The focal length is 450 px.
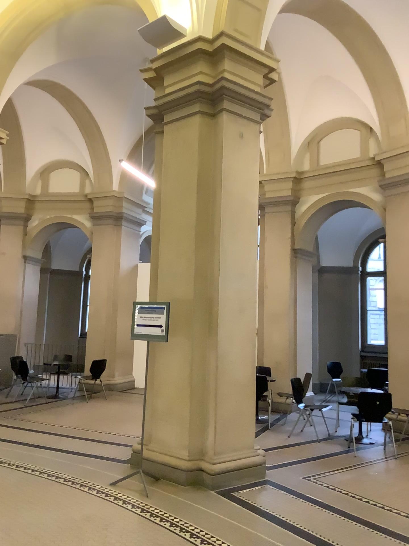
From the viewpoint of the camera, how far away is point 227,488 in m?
4.33

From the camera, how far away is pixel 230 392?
485 centimetres

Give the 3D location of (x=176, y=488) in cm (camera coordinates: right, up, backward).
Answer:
(-27, -206, -432)

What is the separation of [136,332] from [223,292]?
1017 millimetres

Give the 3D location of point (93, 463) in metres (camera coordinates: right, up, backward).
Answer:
(-1.20, -2.06, -4.90)

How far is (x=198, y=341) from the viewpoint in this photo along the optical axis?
190 inches

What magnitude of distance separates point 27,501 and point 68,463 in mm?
950

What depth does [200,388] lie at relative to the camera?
15.6 feet

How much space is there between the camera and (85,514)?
3.73 meters

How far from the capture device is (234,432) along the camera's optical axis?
15.8 ft

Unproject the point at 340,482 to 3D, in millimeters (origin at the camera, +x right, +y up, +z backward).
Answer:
(1380, -2142, -4629)

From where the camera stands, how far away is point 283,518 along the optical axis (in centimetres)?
377

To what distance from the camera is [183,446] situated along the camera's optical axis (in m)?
4.70

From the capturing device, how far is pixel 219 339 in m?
4.82
